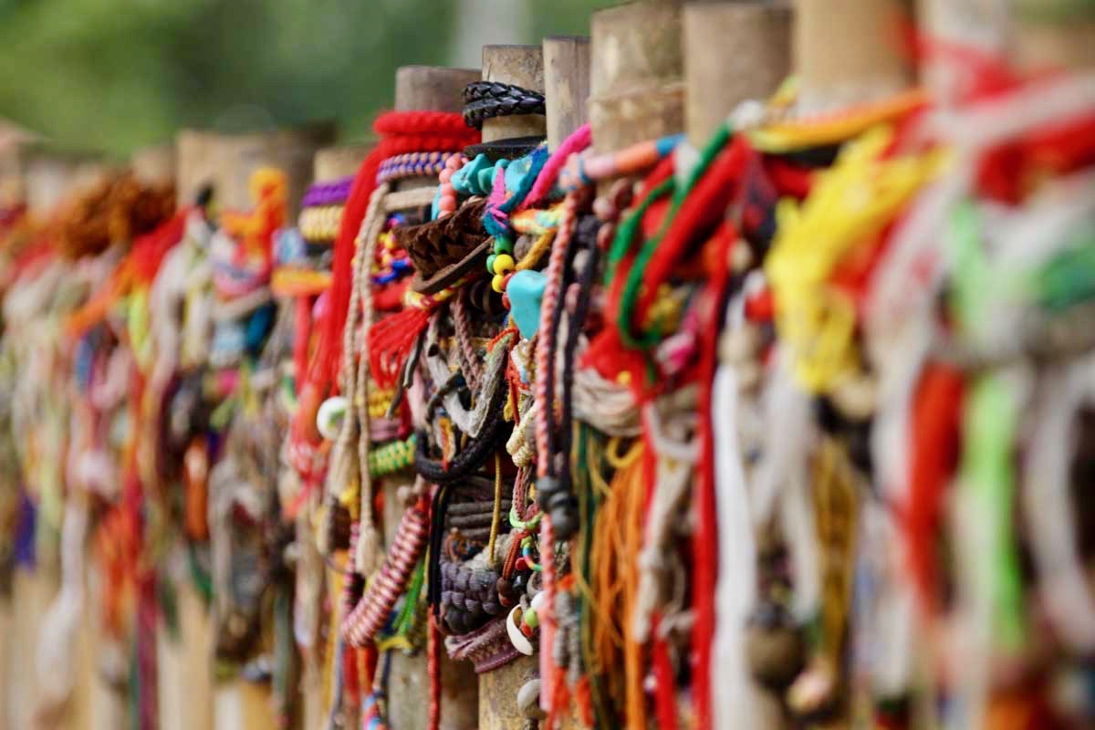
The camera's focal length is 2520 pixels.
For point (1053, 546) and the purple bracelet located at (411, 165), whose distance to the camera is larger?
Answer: The purple bracelet located at (411, 165)
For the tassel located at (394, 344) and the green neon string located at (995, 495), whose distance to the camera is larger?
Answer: The tassel
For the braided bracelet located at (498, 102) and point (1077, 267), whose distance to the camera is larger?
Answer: The braided bracelet located at (498, 102)
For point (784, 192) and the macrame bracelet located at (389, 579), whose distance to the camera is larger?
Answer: The macrame bracelet located at (389, 579)
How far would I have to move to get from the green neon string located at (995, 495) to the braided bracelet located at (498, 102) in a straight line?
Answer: 62.9 cm
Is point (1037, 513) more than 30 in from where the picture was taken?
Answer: Yes
